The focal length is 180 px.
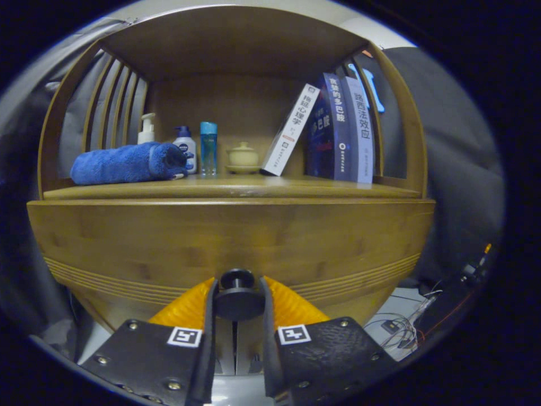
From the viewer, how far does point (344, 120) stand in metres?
0.300

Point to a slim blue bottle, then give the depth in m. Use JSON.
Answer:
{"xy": [208, 148], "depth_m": 0.385}

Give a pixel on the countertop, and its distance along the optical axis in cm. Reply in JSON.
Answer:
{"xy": [236, 187], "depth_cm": 15.8}

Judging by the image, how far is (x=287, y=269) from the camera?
16.5 cm

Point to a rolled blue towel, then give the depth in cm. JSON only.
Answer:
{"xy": [128, 164], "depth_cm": 17.6}

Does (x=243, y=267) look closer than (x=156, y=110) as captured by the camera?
Yes

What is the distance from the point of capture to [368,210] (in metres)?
0.177

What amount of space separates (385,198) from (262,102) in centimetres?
45.1

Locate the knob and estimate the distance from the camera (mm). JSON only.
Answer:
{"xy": [237, 295], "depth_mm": 115}

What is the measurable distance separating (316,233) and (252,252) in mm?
62

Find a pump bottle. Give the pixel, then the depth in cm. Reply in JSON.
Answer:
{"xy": [147, 128], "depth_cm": 34.1}

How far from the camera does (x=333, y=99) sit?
29.4 cm

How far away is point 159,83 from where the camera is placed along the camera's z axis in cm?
37.5

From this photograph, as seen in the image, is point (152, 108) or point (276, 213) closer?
point (276, 213)

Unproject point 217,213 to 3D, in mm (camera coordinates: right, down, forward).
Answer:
(-42, 10, 144)

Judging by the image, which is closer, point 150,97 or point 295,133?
point 295,133

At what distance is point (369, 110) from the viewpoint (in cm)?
28.4

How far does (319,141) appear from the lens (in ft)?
1.252

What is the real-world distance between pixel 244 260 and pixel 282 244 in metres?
0.037

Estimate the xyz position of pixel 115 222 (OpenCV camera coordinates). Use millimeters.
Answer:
(-141, 19, 125)

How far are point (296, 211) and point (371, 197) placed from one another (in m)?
0.101

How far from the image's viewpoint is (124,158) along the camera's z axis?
0.566 ft
